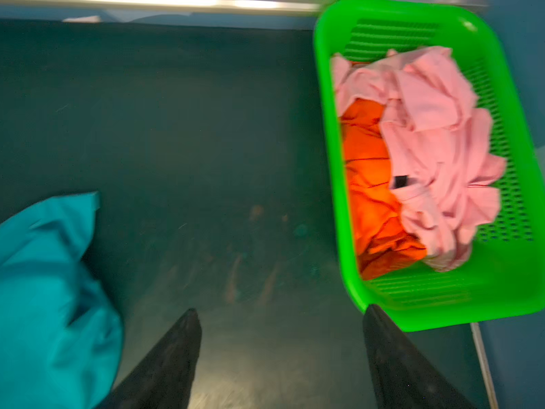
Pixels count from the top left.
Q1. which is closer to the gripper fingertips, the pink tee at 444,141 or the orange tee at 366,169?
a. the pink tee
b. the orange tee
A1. b

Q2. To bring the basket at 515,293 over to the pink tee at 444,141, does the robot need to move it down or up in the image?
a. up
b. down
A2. a

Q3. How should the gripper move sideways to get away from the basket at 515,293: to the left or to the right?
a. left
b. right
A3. a

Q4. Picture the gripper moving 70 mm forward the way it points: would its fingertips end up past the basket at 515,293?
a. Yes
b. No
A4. b

